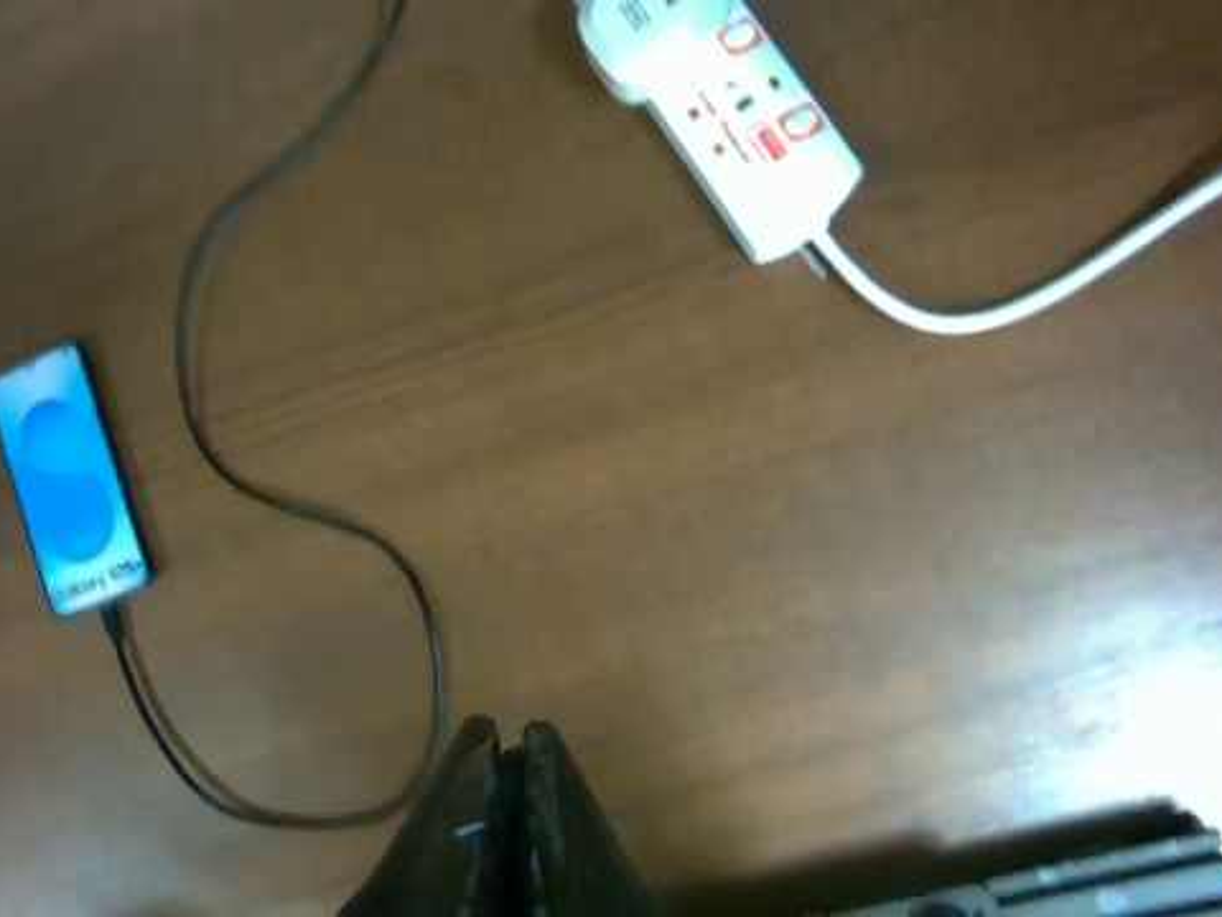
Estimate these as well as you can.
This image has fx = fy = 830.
The actual length of the phone is close to 15.8 centimetres.
